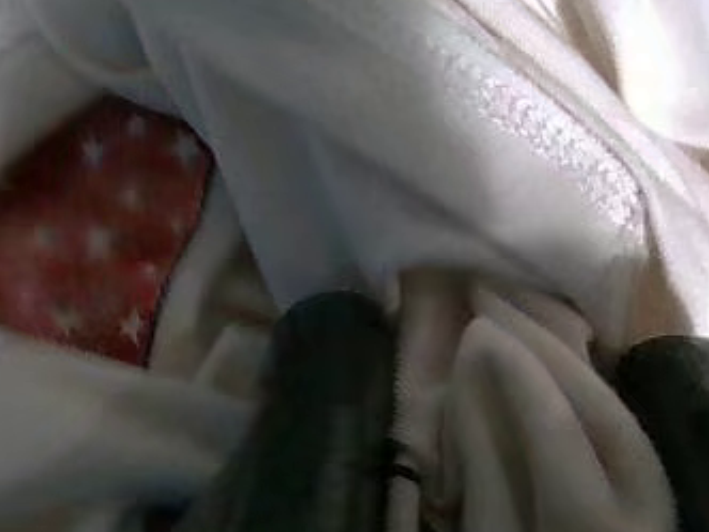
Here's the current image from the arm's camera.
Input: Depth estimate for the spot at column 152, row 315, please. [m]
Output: The spot at column 152, row 315 sits about 0.104 meters away.
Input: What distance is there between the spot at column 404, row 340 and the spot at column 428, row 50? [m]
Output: My estimate is 0.029 meters.
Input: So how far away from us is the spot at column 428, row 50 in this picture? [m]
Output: 0.084 meters, roughly.
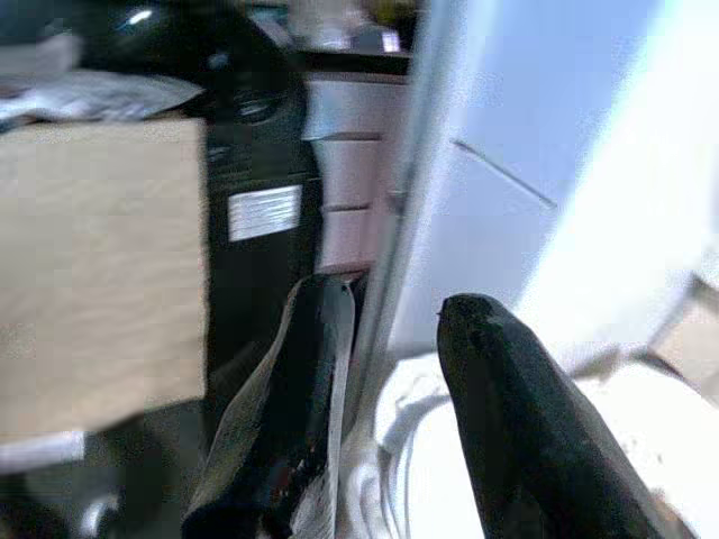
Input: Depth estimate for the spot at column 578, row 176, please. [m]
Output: The spot at column 578, row 176 sits about 0.265 meters away.
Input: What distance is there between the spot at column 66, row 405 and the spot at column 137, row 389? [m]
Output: My estimate is 0.059 meters.
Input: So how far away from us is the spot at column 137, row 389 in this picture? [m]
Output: 0.440 meters, roughly.
